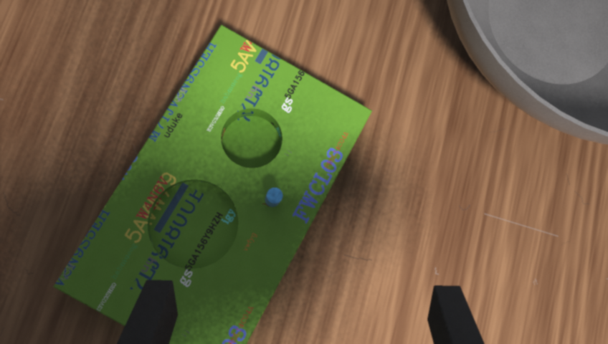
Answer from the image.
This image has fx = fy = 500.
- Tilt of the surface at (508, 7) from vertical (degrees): 90°
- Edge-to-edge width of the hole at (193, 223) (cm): 3.7 centimetres
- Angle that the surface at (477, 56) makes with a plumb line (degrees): 17°
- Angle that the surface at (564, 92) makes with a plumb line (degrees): 57°
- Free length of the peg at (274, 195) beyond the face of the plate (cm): 1.4 centimetres
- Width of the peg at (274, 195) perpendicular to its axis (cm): 0.6 centimetres
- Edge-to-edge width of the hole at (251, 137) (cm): 2.6 centimetres
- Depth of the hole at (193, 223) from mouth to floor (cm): 0.5 centimetres
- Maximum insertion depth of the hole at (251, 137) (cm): 1.2 centimetres
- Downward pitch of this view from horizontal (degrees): 78°
